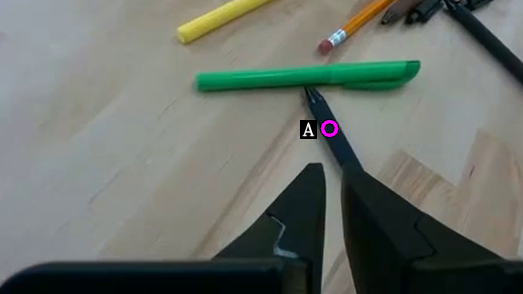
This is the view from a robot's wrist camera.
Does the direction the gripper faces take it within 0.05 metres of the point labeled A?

Yes

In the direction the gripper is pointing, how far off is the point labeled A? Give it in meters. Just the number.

0.095

